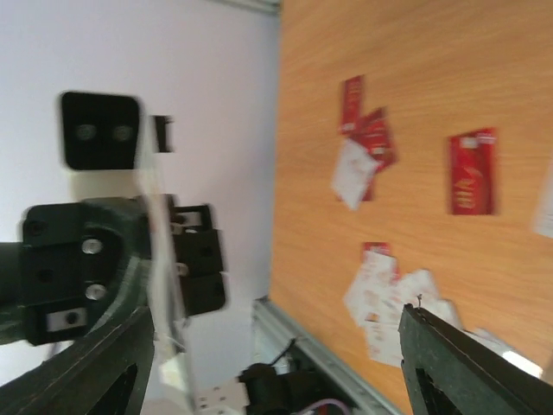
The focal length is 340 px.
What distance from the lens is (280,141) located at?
2.455 feet

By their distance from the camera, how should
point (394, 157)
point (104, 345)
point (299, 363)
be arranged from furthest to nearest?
point (299, 363)
point (394, 157)
point (104, 345)

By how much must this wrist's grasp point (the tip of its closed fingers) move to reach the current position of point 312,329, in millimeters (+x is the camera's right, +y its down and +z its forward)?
(71, 198, 535)

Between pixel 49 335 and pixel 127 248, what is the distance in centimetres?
8.4

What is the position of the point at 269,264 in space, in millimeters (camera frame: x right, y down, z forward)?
(-13, 154, 887)

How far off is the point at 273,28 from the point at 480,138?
0.638 metres

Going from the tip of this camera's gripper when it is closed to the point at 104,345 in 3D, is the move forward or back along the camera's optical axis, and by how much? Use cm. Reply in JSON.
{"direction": "back", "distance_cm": 2.2}

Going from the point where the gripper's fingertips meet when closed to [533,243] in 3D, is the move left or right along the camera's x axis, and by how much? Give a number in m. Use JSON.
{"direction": "right", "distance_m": 0.225}

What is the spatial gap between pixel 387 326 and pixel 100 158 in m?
0.408

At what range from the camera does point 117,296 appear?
0.130 meters

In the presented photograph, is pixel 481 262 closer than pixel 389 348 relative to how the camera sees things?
Yes

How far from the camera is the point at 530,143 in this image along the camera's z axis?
29.3 centimetres

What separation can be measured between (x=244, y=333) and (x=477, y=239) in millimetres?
684

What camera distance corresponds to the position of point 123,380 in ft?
0.274

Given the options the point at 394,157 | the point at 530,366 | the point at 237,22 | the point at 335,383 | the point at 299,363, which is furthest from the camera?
the point at 237,22

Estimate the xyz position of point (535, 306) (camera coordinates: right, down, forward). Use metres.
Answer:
(0.226, 0.088, 0.290)

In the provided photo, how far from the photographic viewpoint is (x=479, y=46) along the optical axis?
33.4 cm

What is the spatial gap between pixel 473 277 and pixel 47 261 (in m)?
0.363

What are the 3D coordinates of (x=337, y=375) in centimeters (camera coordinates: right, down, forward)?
(10.5, 28.2, 55.8)

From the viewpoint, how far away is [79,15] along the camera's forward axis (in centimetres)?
65.0

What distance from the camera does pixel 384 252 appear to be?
17.98 inches

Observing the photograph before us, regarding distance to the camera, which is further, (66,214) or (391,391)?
(391,391)

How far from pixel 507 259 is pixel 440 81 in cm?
20.1

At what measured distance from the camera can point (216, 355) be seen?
0.860 m

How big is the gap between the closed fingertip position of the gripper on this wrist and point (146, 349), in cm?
3.8

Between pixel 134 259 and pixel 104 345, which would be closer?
pixel 104 345

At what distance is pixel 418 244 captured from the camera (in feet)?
1.328
